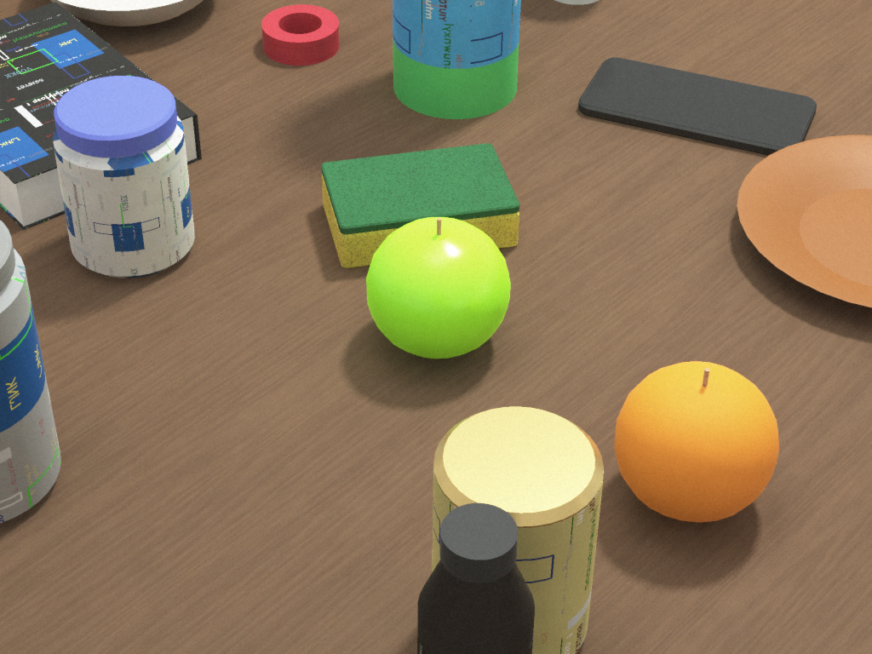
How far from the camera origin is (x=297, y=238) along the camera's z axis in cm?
100.7

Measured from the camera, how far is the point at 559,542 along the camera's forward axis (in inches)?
26.98

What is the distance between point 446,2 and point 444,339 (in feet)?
0.928

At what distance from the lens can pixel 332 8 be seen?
123.4 centimetres

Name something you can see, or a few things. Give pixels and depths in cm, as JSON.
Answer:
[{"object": "jar", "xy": [123, 176], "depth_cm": 92.0}, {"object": "bottle", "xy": [476, 588], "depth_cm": 62.1}]

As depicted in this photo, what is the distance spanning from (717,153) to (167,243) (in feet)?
1.234

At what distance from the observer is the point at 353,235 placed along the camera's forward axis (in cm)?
96.7

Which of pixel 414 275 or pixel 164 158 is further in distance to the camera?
pixel 164 158

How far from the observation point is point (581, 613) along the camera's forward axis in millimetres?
733

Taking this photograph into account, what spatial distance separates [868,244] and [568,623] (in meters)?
0.390

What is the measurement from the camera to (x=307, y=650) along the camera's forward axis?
75.6cm

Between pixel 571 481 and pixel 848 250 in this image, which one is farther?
pixel 848 250

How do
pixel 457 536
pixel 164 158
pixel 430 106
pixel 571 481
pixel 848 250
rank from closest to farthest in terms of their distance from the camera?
pixel 457 536
pixel 571 481
pixel 164 158
pixel 848 250
pixel 430 106

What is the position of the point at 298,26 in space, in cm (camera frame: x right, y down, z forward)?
(-10.2, -22.3, 119.8)

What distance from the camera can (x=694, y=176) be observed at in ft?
3.488

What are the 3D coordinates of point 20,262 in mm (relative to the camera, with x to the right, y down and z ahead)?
(-199, -31, 770)

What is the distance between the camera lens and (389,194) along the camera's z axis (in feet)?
3.241

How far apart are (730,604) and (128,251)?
1.341 feet
